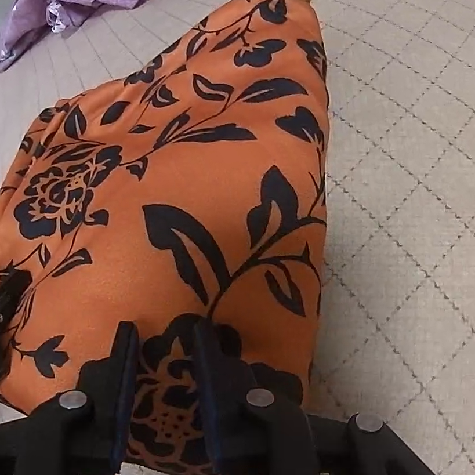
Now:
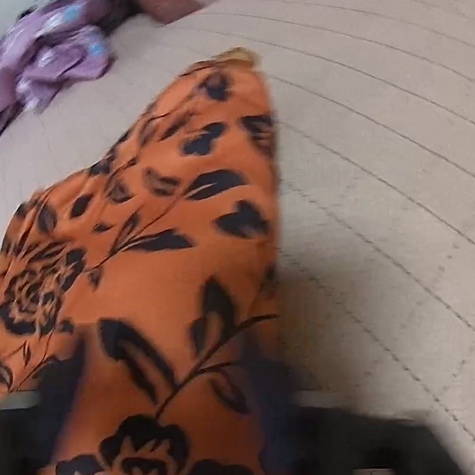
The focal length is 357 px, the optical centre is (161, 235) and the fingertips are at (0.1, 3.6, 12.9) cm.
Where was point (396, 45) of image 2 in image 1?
[440, 15]
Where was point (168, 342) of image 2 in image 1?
[225, 229]
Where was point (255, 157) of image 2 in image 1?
[312, 74]
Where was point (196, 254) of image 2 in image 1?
[255, 146]
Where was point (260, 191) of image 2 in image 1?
[317, 104]
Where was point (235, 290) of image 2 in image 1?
[296, 185]
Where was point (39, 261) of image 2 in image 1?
[65, 161]
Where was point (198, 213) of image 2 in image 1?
[256, 113]
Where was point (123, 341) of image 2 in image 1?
[171, 229]
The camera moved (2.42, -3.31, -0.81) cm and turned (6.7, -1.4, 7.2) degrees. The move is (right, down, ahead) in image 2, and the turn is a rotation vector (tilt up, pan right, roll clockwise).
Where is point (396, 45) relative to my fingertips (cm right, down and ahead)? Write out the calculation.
In image 1: (440, 15)
Lens distortion: too large to triangulate
Estimated depth ≈ 18.8 cm
Right of the camera ≈ 16.9 cm
Down from the camera ≈ -13.7 cm
Offset = (right, down, depth) - fingertips = (16.9, -13.7, 18.8) - (0.1, 3.6, 12.9) = (16.8, -17.3, 5.9) cm
Between the fingers? no
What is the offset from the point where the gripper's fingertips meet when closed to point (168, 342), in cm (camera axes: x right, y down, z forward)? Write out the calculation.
In image 1: (225, 229)
Lens distortion: small
Without the rotation = (225, 229) rotated by (-6.7, 1.4, -7.2) degrees = (236, 262)
Parallax in y = 262 - 342 = -80 px
Pixels from centre = 262 - 235 = 27 px
Depth = (focal length * move down - pixels from centre * move ahead) / parallax = (357 * (-3.31) - 27 * (-0.81)) / (-80) = (-1181.67 - (-21.87)) / (-80) = -1159.8 / (-80) = 14.5 cm
Right of the camera ≈ 0.3 cm
Down from the camera ≈ 4.5 cm
Offset = (right, down, depth) - fingertips = (0.3, 4.5, 14.5) - (0.1, 3.6, 12.9) = (0.2, 0.9, 1.6) cm
Between the fingers? maybe
